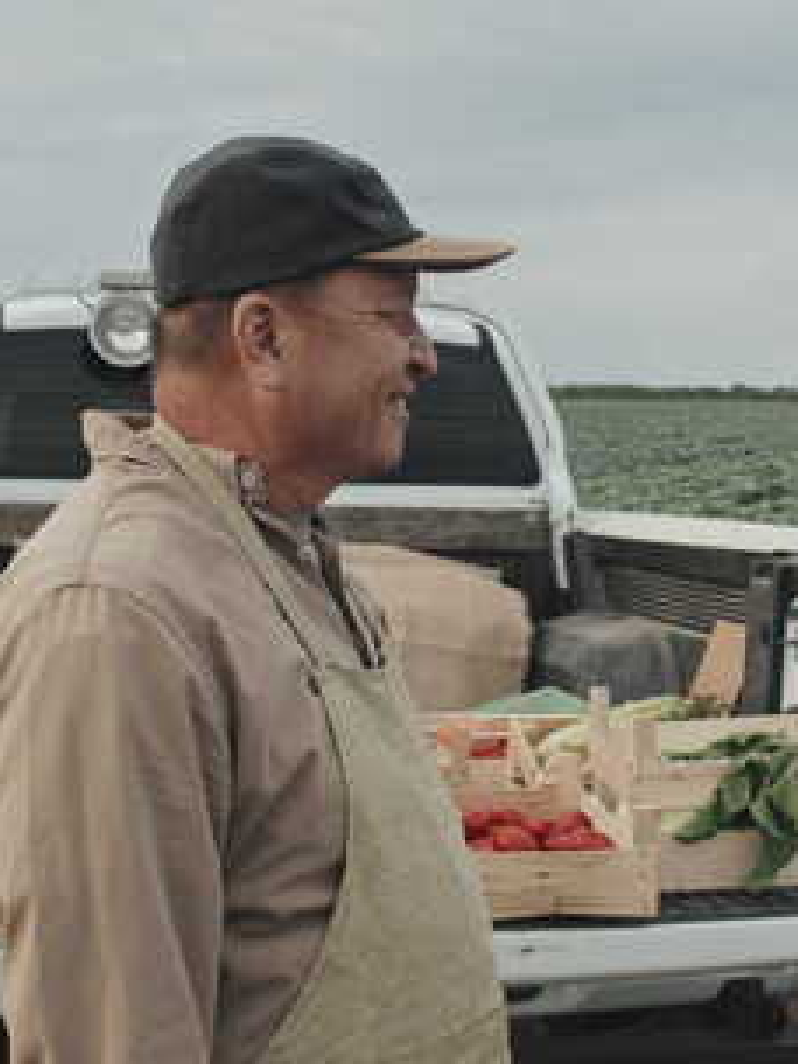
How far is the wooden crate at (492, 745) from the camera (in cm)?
431.6
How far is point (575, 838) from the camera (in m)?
3.838
